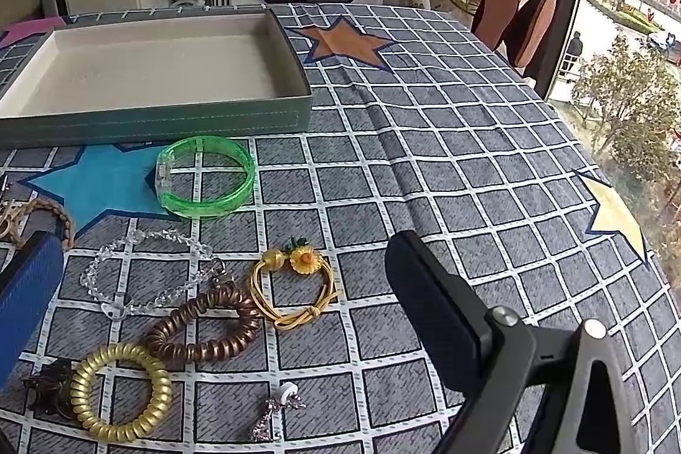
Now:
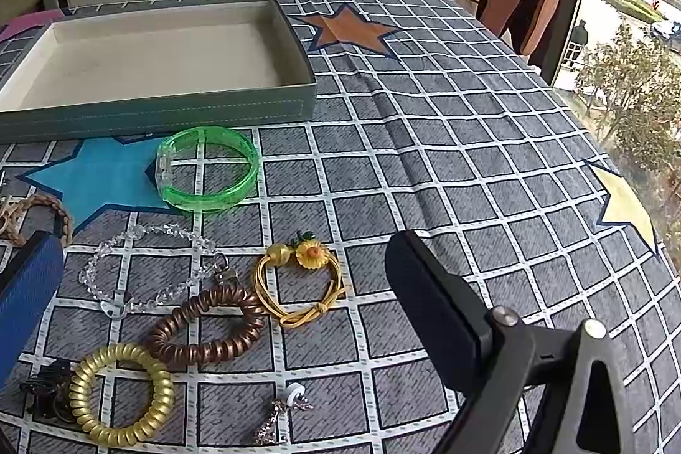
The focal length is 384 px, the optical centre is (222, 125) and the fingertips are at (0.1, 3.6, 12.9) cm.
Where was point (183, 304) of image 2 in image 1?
[181, 306]
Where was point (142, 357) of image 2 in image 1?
[141, 357]
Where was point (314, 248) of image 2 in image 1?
[308, 254]
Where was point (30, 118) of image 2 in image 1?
[32, 124]
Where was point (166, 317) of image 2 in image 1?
[164, 318]
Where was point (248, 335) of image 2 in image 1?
[243, 336]
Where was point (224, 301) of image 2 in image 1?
[221, 304]
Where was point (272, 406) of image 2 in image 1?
[267, 405]
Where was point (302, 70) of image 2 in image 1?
[298, 81]
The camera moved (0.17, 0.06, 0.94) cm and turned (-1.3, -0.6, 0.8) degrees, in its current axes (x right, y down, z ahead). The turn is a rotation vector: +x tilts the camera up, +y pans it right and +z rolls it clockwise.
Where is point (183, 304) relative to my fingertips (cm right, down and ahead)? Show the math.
Match in image 1: (181, 306)
Lens distortion: too large to triangulate
Estimated depth ≈ 18.4 cm
Right of the camera ≈ -2.0 cm
Down from the camera ≈ 9.3 cm
Offset = (right, down, depth) − fingertips = (-2.0, 9.3, 18.4) − (0.1, 3.6, 12.9) = (-2.1, 5.7, 5.5) cm
Between the fingers? no
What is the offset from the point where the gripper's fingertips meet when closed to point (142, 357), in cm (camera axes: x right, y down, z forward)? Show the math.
Match in image 1: (141, 357)
Lens distortion: noticeable, but triangulation still works here
With the camera's turn undone = (141, 357) rotated by (1.3, 0.6, -0.8) degrees = (149, 346)
Parallax in y = 346 − 357 = -11 px
Pixels from centre = 346 − 125 = 221 px
Depth = (focal length × move down − pixels from centre × move ahead) ÷ parallax = (384 × 0.06 − 221 × 0.94) ÷ (-11) = (23.04 − 207.74) ÷ (-11) = -184.7 ÷ (-11) = 16.8 cm
Right of the camera ≈ -4.1 cm
Down from the camera ≈ 11.9 cm
Offset = (right, down, depth) − fingertips = (-4.1, 11.9, 16.8) − (0.1, 3.6, 12.9) = (-4.2, 8.3, 3.9) cm
Between the fingers? no
